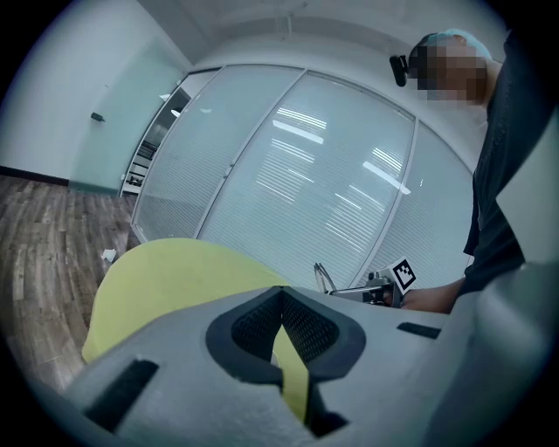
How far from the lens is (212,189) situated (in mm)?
890

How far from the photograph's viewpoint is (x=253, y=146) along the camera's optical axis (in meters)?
0.857

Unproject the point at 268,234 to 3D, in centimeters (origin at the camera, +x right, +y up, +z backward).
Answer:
(-6.9, -7.9, -82.3)

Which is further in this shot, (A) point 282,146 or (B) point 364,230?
(A) point 282,146

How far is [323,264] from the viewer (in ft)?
2.484

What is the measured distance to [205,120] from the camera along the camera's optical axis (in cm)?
94.4

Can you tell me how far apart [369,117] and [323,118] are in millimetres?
364

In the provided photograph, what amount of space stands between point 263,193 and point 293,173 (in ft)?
0.770

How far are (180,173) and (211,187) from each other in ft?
1.360

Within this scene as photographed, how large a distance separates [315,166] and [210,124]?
39.35 inches

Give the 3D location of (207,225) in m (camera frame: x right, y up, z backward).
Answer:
(-0.529, -0.028, -0.897)

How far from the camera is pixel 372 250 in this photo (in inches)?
27.48

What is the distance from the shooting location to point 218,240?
2.892 ft

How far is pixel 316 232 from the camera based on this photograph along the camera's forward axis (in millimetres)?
774

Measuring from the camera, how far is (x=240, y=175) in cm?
86.5

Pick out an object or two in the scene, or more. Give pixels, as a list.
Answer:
- glasses [323,278]

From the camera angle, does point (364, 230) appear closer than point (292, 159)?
Yes
